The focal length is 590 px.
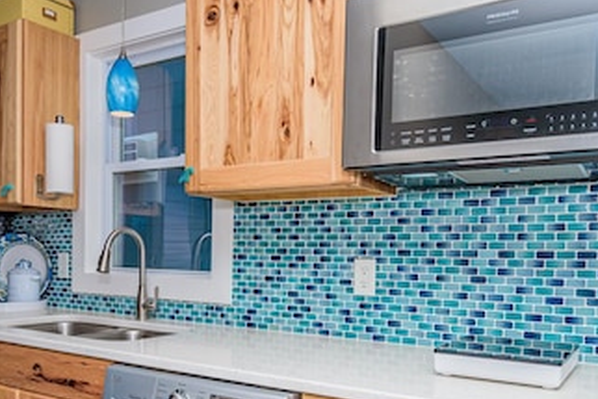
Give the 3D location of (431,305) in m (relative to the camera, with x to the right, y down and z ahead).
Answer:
(0.41, 0.33, 1.83)

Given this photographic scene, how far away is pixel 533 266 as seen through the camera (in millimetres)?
1694

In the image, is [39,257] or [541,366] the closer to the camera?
[541,366]

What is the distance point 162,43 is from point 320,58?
1139 mm

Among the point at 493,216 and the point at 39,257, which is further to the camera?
the point at 39,257

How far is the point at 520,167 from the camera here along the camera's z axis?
1494mm

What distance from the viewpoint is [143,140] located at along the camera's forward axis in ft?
8.85

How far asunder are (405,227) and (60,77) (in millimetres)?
1770

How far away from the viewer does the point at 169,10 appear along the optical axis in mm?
2506

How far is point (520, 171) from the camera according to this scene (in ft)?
5.14

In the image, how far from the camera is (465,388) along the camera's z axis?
1.26 meters

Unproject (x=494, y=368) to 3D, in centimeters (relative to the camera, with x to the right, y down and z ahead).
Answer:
(44, 38, 131)

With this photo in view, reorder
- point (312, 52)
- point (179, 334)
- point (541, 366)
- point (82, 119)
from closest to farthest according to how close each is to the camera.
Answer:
1. point (541, 366)
2. point (312, 52)
3. point (179, 334)
4. point (82, 119)

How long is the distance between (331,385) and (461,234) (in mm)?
729

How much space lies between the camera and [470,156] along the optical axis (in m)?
1.44

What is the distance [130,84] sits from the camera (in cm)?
206

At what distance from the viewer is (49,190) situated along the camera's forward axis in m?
2.57

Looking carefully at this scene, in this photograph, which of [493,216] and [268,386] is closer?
[268,386]

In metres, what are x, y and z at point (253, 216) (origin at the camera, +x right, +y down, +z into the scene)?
(-0.18, 0.07, 2.23)

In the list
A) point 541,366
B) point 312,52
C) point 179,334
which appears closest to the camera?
point 541,366

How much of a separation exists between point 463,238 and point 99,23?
6.37 ft

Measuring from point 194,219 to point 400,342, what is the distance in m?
1.06

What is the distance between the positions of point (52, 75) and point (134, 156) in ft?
1.68
